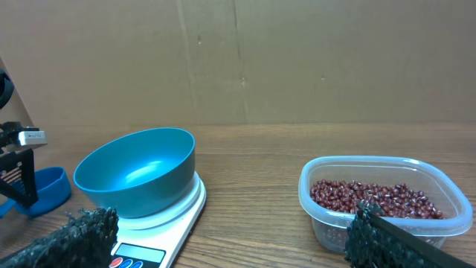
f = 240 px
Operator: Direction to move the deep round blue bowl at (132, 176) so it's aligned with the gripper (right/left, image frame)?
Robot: right
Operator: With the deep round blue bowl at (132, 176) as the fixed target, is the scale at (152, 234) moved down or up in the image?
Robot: up
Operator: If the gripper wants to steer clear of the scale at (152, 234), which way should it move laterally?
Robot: right
